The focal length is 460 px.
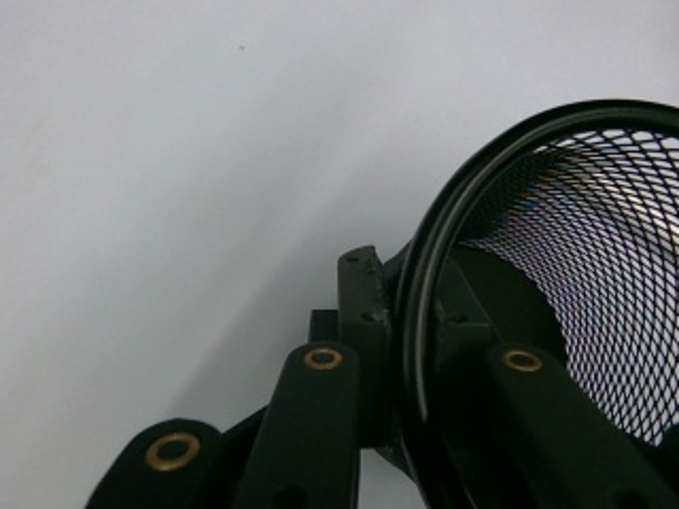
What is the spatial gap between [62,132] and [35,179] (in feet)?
0.07

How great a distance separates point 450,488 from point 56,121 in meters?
0.20

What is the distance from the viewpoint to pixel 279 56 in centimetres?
20.5

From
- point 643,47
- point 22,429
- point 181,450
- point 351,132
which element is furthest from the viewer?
point 643,47

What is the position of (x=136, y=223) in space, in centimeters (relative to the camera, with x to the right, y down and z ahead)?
(-7.9, -1.2, 18.2)

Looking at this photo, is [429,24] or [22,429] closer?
[22,429]

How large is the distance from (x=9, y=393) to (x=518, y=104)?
234 millimetres

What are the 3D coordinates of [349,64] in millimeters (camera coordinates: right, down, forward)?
(4, -85, 207)

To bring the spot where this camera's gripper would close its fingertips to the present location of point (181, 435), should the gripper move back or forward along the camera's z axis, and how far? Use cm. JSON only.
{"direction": "back", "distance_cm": 5.4}

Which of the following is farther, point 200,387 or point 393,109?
point 393,109

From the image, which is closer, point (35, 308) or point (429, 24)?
point (35, 308)

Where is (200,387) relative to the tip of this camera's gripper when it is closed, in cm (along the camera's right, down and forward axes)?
(-6.3, 4.1, 5.5)

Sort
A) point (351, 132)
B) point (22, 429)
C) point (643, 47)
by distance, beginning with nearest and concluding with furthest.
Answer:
point (22, 429) → point (351, 132) → point (643, 47)

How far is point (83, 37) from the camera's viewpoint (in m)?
0.20

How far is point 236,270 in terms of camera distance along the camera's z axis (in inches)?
7.09

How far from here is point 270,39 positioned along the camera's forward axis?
20.7cm

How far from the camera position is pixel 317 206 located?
7.43 inches

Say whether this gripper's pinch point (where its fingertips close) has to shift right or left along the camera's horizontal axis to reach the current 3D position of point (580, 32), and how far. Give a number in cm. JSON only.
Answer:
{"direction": "right", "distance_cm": 10.5}

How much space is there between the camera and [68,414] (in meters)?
0.16

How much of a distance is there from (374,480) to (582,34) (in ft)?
0.73

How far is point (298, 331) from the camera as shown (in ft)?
0.57

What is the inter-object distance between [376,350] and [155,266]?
0.412 ft

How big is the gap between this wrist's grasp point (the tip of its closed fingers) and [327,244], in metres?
0.07

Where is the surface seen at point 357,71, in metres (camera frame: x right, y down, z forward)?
(0.008, -0.082, 0.206)

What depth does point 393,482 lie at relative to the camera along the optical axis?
16.3cm

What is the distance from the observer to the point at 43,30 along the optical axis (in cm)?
20.2

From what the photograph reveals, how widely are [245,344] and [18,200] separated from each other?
0.348 ft
